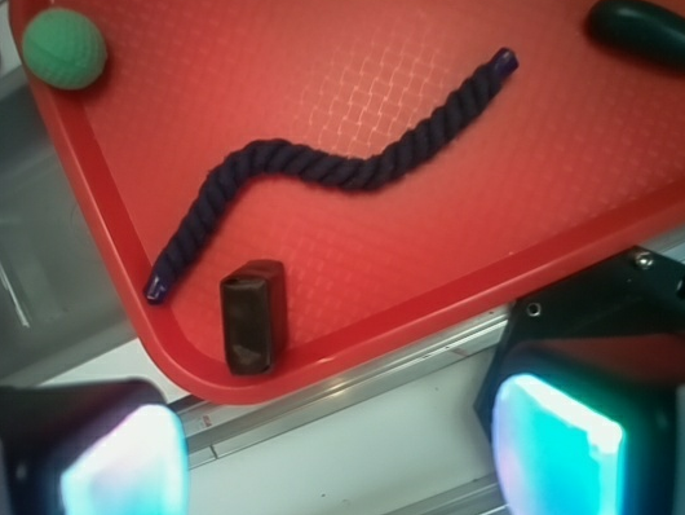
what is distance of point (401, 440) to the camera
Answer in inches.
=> 9.5 inches
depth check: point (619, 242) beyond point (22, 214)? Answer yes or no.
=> no
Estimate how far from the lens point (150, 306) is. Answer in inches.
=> 9.0 inches
